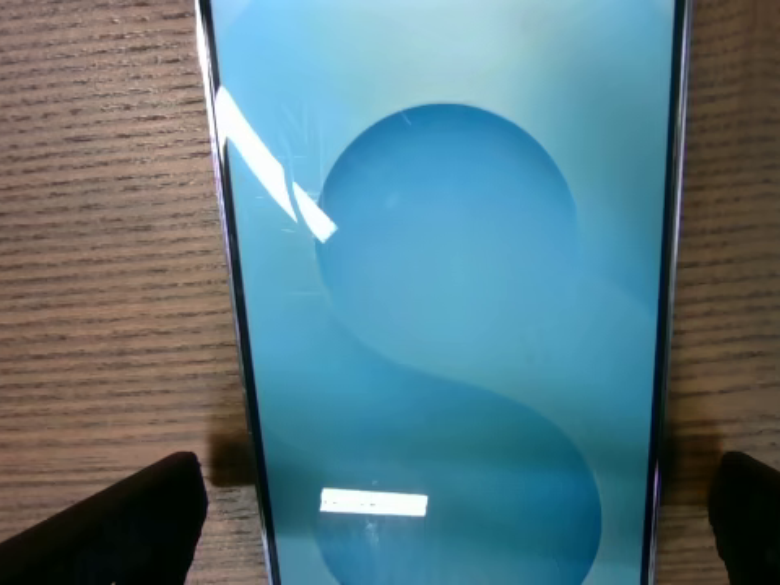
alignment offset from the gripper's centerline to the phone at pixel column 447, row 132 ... left: 0.002 m; up: 0.058 m
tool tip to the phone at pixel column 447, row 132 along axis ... 0.015 m
